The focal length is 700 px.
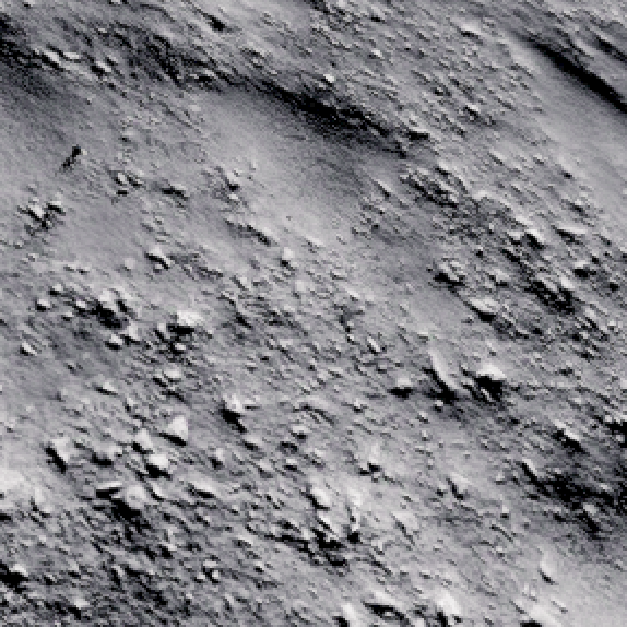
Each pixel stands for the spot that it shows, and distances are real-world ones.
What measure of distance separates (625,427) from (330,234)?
4.87ft

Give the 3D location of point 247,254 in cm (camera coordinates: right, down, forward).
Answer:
(-27, -22, 270)

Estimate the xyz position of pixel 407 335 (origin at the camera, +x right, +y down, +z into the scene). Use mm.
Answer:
(343, 93, 2901)

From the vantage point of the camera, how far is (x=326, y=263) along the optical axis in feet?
9.51

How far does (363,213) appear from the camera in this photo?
3205mm

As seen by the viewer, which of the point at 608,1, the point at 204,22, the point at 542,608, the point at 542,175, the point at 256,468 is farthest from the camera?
the point at 608,1

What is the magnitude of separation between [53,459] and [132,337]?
51 centimetres

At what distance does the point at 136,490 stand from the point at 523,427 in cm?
164

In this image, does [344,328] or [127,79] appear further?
[127,79]

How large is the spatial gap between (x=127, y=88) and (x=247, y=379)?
1.39 m

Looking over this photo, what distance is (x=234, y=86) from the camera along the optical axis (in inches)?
128

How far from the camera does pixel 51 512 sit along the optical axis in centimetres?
177

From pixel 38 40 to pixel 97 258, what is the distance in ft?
3.67

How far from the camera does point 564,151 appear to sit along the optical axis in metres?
4.45

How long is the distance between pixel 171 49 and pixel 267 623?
8.14ft

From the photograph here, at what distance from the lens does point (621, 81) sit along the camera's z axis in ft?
17.9

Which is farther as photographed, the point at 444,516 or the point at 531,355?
the point at 531,355

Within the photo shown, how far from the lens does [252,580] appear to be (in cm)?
197

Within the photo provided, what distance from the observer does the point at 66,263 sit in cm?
224

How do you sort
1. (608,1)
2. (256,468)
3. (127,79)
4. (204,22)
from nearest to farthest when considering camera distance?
(256,468) < (127,79) < (204,22) < (608,1)

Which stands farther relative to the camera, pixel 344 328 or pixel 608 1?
pixel 608 1

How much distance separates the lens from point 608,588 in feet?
8.72

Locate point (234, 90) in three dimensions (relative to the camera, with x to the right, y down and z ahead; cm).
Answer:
(-38, -101, 324)
